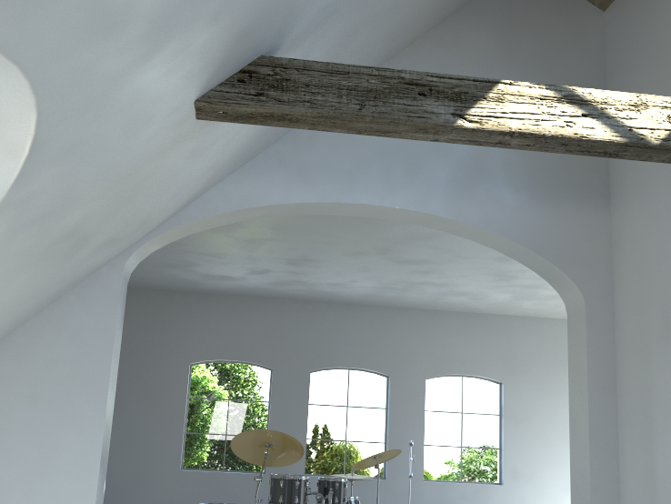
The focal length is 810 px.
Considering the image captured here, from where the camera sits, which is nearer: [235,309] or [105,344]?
[105,344]

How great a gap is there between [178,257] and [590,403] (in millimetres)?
4403

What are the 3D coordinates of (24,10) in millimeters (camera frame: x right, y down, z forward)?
(-768, -596, 1986)

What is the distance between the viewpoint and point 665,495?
3897 mm

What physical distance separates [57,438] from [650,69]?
3669mm

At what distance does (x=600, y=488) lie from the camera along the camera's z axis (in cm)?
434

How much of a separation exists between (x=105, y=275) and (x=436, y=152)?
6.48 ft

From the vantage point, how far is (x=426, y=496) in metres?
9.28

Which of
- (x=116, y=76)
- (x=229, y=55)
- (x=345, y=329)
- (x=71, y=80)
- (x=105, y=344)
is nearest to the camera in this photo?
(x=71, y=80)

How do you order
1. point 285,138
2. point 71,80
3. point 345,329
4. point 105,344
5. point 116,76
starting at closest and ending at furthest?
point 71,80 < point 116,76 < point 105,344 < point 285,138 < point 345,329

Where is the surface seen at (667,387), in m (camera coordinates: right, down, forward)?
(1.63, 0.66, 3.96)

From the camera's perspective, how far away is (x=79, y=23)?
7.22ft

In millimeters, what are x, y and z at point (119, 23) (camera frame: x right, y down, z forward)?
(-628, -666, 2344)

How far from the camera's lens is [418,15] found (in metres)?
4.41

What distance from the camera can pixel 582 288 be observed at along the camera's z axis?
4.59 m

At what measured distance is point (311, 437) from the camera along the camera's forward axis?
937 cm

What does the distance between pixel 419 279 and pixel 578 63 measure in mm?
3551

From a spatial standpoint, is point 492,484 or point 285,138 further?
point 492,484

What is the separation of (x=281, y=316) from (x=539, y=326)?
10.4 feet

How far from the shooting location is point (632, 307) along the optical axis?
437cm

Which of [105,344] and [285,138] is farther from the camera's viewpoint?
[285,138]

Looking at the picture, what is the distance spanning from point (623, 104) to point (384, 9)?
1219 millimetres

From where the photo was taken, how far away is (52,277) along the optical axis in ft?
12.7
